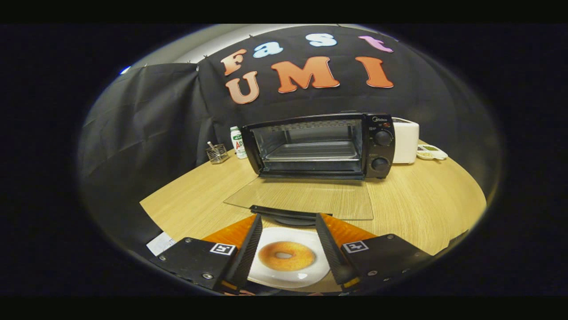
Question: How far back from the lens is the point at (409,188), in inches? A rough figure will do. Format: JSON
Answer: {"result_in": 10}

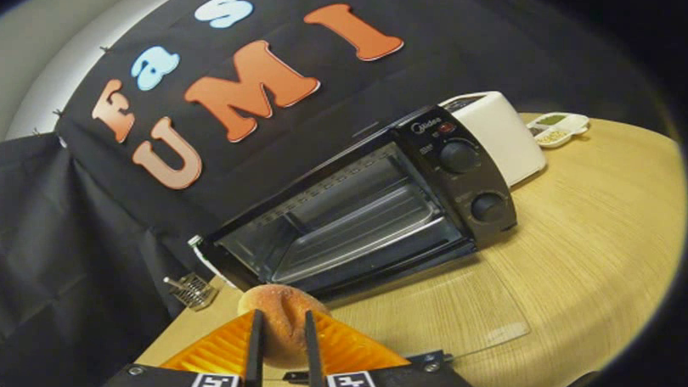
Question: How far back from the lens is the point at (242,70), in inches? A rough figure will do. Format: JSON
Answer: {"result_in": 27}

